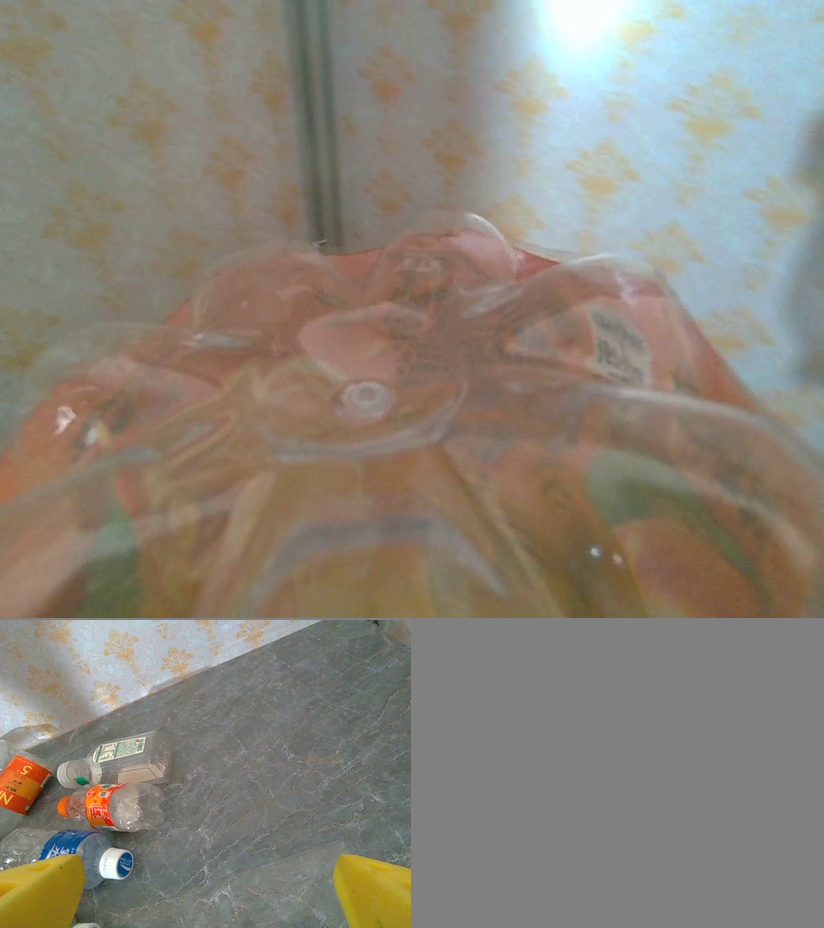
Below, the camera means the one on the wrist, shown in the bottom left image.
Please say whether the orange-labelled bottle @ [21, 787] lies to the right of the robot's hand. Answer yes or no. No
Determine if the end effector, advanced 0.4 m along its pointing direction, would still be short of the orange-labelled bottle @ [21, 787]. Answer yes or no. No
